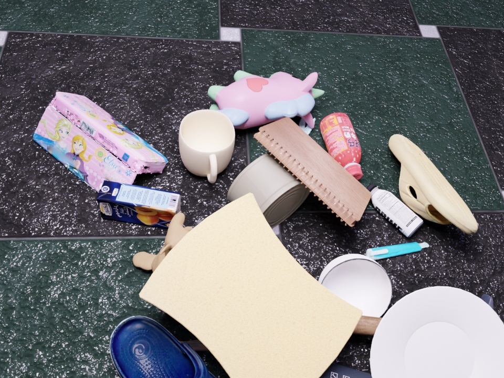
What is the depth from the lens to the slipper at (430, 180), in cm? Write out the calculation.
Opposite edges: (390, 136), (473, 233)
Real span across the line of sight ~ 23.2 cm
Span in the image = sqrt((473 - 390)**2 + (233 - 136)**2) = 128 px
Focal length ~ 480 px
Distance from the camera = focal length * real span / span in the image = 480 * 23.2 / 128 = 87.0 cm
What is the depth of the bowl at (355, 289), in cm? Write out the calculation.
Opposite edges: (331, 260), (390, 303)
Real span across the line of sight ~ 11.5 cm
Span in the image = sqrt((390 - 331)**2 + (303 - 260)**2) = 73 px
Distance from the camera = focal length * real span / span in the image = 480 * 11.5 / 73 = 75.6 cm
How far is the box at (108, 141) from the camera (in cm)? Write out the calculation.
Opposite edges: (56, 92), (161, 172)
Real span across the line of sight ~ 24.1 cm
Span in the image = sqrt((161 - 56)**2 + (172 - 92)**2) = 132 px
Distance from the camera = focal length * real span / span in the image = 480 * 24.1 / 132 = 87.6 cm
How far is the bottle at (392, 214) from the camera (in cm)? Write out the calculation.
Opposite edges: (368, 187), (416, 230)
Real span across the line of sight ~ 11.8 cm
Span in the image = sqrt((416 - 368)**2 + (230 - 187)**2) = 64 px
Distance from the camera = focal length * real span / span in the image = 480 * 11.8 / 64 = 88.5 cm
